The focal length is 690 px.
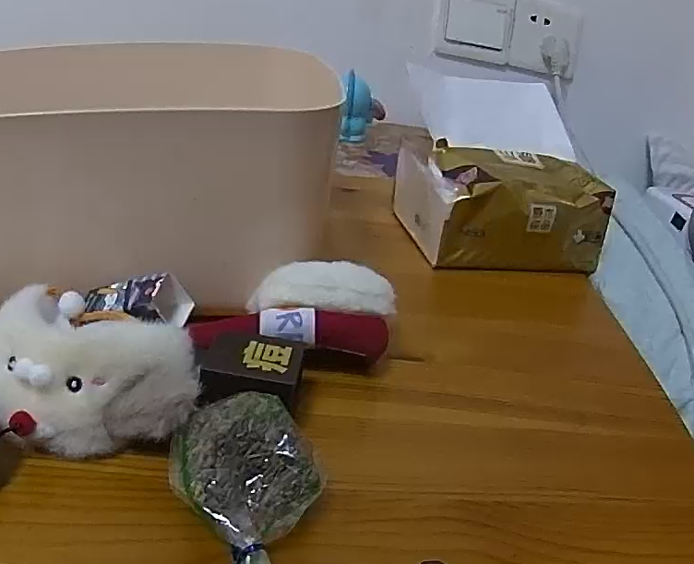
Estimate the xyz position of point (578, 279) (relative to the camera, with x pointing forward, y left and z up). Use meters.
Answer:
(0.466, -0.163, 0.007)

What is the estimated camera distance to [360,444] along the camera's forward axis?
11.18 inches

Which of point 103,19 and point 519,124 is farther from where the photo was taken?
point 103,19

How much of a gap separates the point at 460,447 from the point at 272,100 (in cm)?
28.2

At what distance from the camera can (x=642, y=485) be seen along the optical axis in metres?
0.286

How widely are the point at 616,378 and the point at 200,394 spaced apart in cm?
23.1

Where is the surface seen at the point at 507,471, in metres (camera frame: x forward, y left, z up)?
(0.282, -0.070, -0.077)

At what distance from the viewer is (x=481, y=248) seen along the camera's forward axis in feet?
1.444

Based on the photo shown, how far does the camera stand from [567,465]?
29.2 centimetres

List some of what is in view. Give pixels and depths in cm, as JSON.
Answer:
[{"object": "dark box", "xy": [257, 368], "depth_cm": 26.9}, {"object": "red-white plush", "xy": [324, 322], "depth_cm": 30.1}, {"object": "beige bin", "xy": [75, 184], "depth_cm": 28.7}, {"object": "gold tissue pack", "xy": [504, 207], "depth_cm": 42.7}, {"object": "green herb bag", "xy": [247, 474], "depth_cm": 22.6}, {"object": "white plush toy", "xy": [84, 382], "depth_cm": 24.1}]

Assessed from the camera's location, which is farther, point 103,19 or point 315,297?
point 103,19

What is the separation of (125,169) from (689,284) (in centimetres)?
41.5

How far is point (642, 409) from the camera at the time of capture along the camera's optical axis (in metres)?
0.340

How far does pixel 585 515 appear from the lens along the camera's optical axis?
265 millimetres

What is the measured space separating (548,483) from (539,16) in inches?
23.61

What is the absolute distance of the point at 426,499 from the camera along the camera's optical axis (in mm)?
261

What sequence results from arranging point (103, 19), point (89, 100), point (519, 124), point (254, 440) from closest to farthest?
point (254, 440), point (89, 100), point (519, 124), point (103, 19)

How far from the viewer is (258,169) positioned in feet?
0.995
